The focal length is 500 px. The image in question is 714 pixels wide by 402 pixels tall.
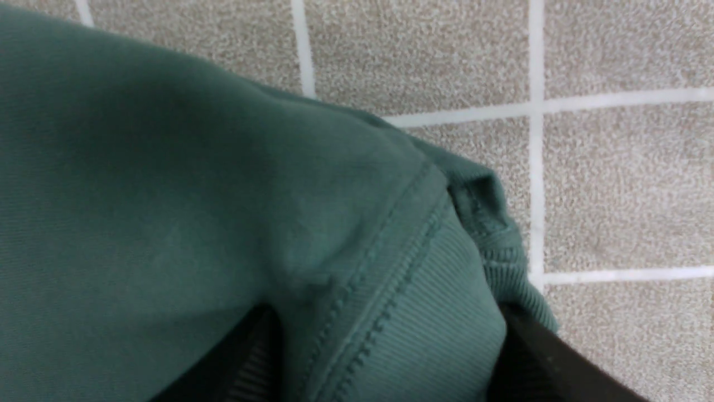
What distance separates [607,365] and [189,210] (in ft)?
0.33

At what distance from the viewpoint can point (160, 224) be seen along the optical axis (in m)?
0.11

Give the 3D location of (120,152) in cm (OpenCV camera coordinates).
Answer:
(-5.3, -1.2, 10.8)

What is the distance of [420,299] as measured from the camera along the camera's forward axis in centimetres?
8.7

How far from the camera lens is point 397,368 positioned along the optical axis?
86 mm

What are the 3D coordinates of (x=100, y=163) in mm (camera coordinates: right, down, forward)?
(-57, -10, 109)

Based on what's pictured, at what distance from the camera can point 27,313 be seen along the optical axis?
115 millimetres

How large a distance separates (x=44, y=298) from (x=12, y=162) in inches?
1.22

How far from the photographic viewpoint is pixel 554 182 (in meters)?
0.11

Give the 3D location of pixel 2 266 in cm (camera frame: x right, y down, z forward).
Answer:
(-8.1, 1.3, 11.2)

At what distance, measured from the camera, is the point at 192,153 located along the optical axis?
0.11 metres

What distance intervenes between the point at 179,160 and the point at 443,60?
0.194 feet

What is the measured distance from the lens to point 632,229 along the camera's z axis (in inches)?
4.31

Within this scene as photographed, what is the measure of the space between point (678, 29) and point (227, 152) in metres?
0.09

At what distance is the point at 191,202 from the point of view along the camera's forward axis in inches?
4.25

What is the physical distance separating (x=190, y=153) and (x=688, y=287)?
11.1cm

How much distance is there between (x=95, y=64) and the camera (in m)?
0.11

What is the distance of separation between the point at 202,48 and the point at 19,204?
0.170 feet
